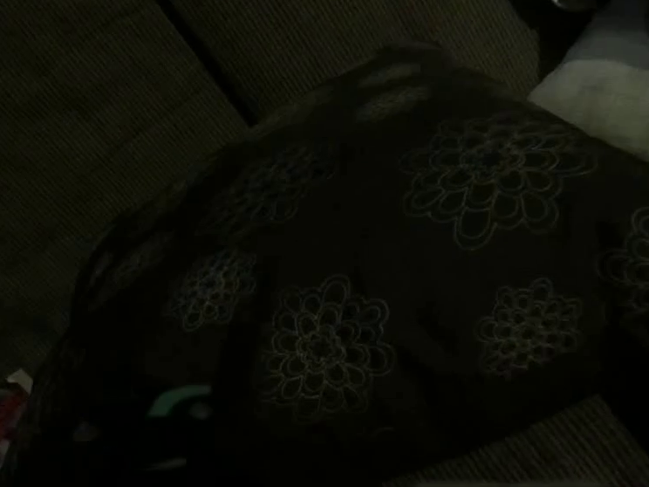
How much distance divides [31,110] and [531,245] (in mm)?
538

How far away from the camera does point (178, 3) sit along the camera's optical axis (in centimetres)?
64.6

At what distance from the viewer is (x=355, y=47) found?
68.2cm

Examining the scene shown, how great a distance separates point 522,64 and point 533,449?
44.4 cm

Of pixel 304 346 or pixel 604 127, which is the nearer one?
pixel 304 346

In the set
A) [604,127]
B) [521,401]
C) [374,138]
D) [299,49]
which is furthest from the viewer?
[299,49]

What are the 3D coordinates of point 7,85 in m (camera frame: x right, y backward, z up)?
(-0.314, -0.637, 0.156)

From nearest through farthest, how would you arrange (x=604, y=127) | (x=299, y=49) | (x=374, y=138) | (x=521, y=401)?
(x=521, y=401) < (x=374, y=138) < (x=604, y=127) < (x=299, y=49)

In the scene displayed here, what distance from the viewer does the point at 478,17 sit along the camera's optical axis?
0.690 meters

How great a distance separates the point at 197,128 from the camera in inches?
27.37

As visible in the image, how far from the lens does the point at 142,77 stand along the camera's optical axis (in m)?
0.667

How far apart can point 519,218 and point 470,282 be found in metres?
0.040

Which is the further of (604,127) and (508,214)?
(604,127)

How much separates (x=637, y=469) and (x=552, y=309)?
172 millimetres

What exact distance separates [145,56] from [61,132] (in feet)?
0.381

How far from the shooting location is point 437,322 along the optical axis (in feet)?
1.011

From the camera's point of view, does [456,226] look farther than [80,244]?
No

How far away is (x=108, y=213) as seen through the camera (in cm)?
69.3

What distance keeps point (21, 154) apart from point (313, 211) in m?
0.427

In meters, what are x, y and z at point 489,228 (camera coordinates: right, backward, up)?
(0.081, -0.317, 0.007)

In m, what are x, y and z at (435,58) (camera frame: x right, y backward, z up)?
(0.086, -0.505, 0.144)

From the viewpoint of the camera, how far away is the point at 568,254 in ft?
0.995

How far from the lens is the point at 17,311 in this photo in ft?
2.286
